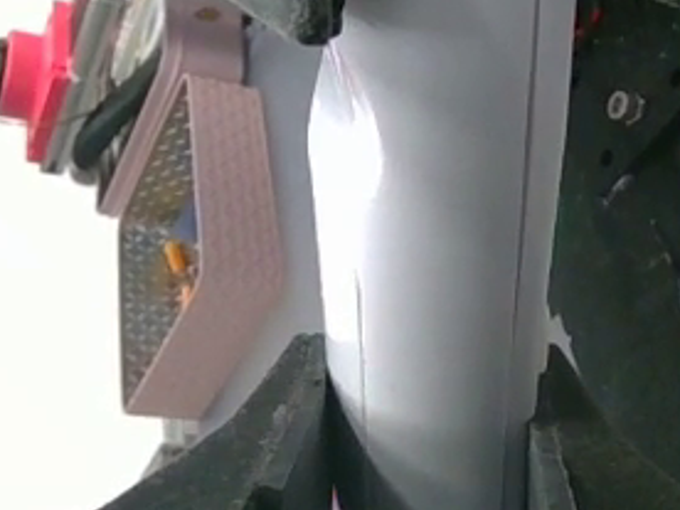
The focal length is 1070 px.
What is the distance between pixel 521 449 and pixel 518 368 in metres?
0.010

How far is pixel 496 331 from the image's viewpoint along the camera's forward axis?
0.104m

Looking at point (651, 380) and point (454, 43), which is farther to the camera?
point (651, 380)

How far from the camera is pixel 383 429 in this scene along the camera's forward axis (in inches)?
4.47

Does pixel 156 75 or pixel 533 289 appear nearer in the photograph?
pixel 533 289

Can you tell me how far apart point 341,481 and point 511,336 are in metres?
0.028

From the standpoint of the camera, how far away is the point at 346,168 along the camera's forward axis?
0.334 ft

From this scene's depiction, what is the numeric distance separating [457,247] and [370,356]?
1.7cm

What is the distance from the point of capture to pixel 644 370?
33.5cm

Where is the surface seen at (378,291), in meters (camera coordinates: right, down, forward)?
(0.004, 0.004, 0.105)

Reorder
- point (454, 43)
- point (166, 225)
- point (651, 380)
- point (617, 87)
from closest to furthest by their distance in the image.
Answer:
point (454, 43), point (651, 380), point (617, 87), point (166, 225)

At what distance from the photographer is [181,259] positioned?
82.0cm

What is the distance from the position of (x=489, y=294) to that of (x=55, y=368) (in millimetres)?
2657

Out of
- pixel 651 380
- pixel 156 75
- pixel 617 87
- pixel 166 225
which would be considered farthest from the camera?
pixel 166 225

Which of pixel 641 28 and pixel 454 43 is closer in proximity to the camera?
pixel 454 43

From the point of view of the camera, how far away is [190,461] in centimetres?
10.0

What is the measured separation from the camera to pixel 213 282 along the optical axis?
635 millimetres

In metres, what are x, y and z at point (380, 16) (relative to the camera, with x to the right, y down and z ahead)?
(0.004, -0.020, 0.088)

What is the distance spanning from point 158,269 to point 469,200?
29.37 inches

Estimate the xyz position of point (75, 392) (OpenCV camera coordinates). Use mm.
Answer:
(-606, 320, 2602)

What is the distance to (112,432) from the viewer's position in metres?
2.521

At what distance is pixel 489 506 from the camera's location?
115 millimetres
